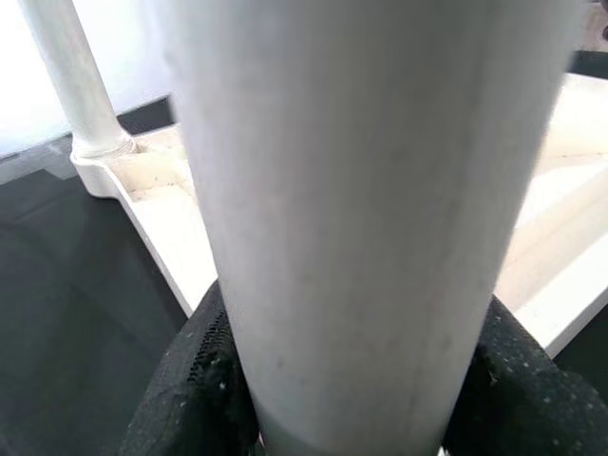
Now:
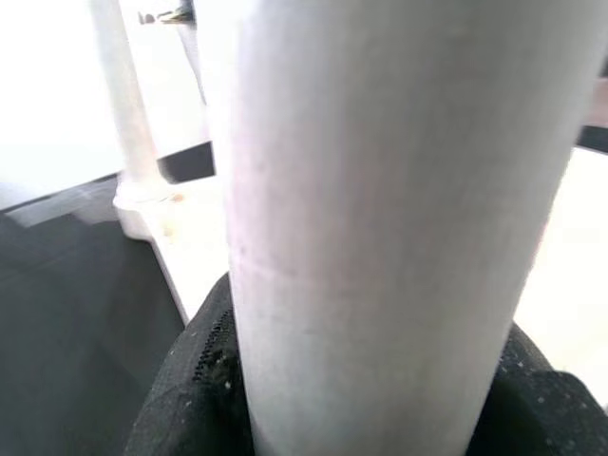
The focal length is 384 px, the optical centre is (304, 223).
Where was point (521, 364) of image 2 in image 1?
on the gripper
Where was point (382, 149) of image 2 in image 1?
out of view
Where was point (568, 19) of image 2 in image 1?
out of view
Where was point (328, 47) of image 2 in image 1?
out of view
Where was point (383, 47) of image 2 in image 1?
out of view
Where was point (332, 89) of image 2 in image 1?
out of view
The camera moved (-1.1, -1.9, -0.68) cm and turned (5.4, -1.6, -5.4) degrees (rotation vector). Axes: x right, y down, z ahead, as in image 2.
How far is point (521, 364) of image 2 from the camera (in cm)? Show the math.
In image 1: it moves with the camera, so can't triangulate
Depth: about 6.1 cm
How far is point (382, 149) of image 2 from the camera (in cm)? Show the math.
In image 1: out of view, so can't triangulate
Depth: about 4.1 cm
